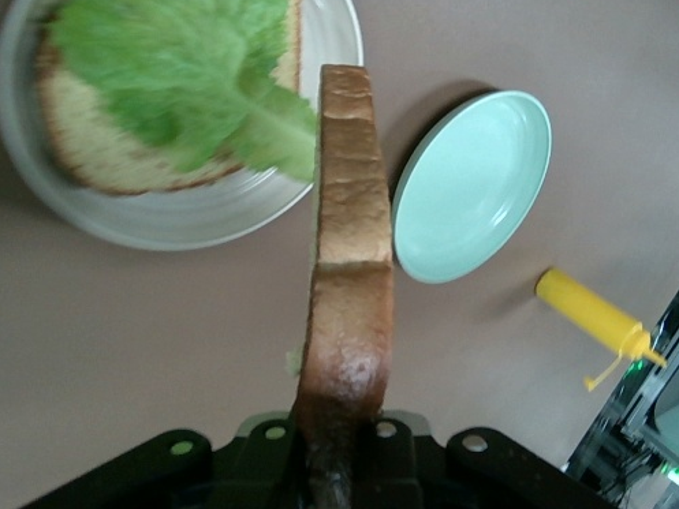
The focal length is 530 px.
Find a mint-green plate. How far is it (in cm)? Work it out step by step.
Pixel: (473, 184)
Edges: (408, 275), (529, 95)
Size in pixels = √((529 - 408)² + (275 - 95)²) = 217 px
Actual size ≈ 20.0 cm
Depth = focal length × actual size / size in pixels = 530 × 20.0 / 217 = 48.8 cm
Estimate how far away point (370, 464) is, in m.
0.10
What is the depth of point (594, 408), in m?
1.31
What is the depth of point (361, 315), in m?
0.11
